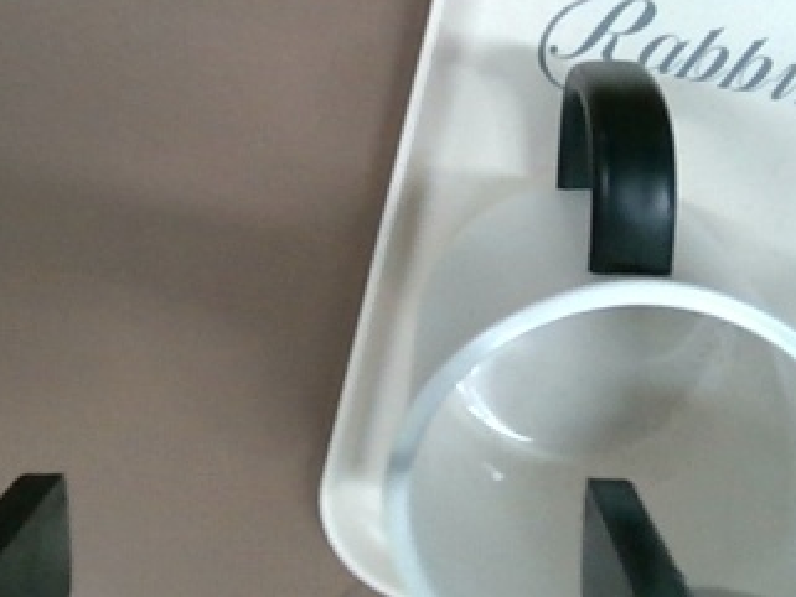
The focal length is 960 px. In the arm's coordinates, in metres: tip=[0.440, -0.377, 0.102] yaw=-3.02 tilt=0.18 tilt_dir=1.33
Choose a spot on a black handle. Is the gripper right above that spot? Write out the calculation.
Black handle: pixel (616, 137)
Where the gripper would land: (369, 312)
Gap right in the image ≈ 0.053 m
Gap up in the image ≈ 0.062 m
Image right, in the arm's axes = (cos(yaw), sin(yaw)) = (cos(-3.02), sin(-3.02)) = (-0.993, -0.121)
Image up, in the arm's axes = (-sin(yaw), cos(yaw)) = (0.121, -0.993)
Move = gap right × image right + gap up × image up = 0.053 × (-0.993, -0.121) + 0.062 × (0.121, -0.993) = (-0.045, -0.068) m
New position = tip + move = (0.440, -0.377) + (-0.045, -0.068) = (0.395, -0.445) m
Distance to move = √((-0.045)² + (-0.068)²) = 0.082 m
Lined up (within 0.02 m)? 0.082 ≥ 0.02, so no
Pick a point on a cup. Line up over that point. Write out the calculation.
Cup: pixel (593, 343)
Where the gripper would land: (369, 312)
Gap right in the image ≈ 0.062 m
Gap up in the image ≈ -0.012 m
Image right, in the arm's axes = (cos(yaw), sin(yaw)) = (cos(-3.02), sin(-3.02)) = (-0.993, -0.121)
Image up, in the arm's axes = (-sin(yaw), cos(yaw)) = (0.121, -0.993)
Move = gap right × image right + gap up × image up = 0.062 × (-0.993, -0.121) + (-0.012) × (0.121, -0.993) = (-0.063, 0.004) m
New position = tip + move = (0.440, -0.377) + (-0.063, 0.004) = (0.377, -0.373) m
Distance to move = √((-0.063)² + 0.004²) = 0.063 m
Lined up before the move (within 0.02 m)? 0.063 ≥ 0.02, so no
